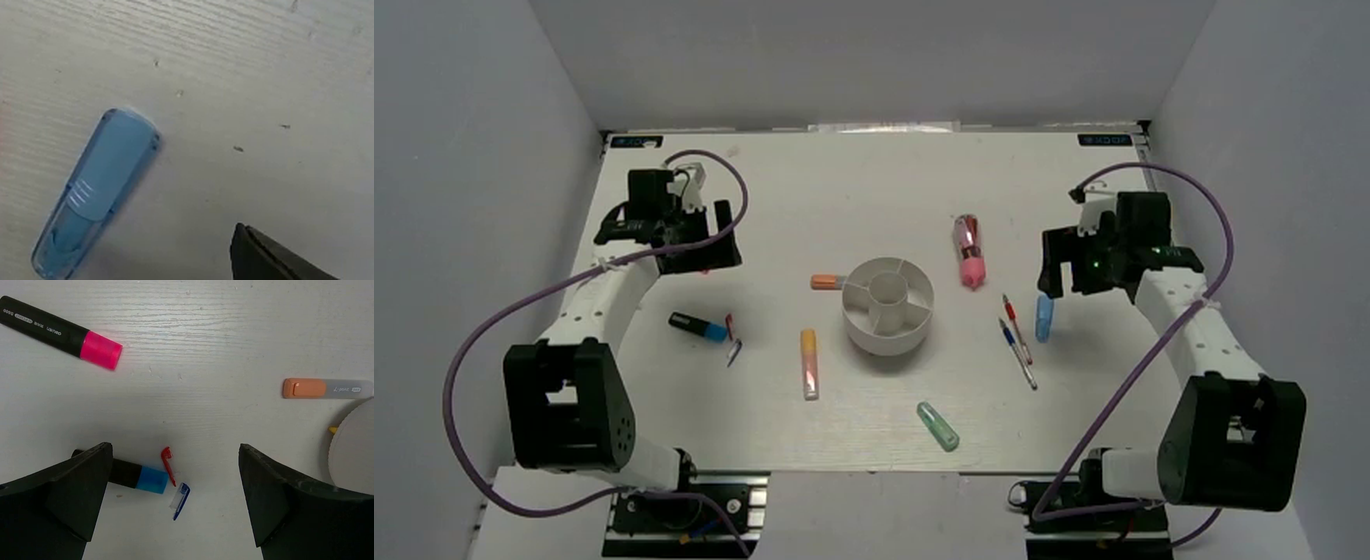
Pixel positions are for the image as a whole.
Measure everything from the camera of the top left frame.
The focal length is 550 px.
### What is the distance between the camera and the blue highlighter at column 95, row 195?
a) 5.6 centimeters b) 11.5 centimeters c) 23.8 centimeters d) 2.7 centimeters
c) 23.8 centimeters

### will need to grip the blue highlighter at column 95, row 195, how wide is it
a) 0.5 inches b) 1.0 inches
b) 1.0 inches

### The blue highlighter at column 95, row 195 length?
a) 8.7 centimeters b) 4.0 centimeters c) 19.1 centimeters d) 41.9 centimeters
a) 8.7 centimeters

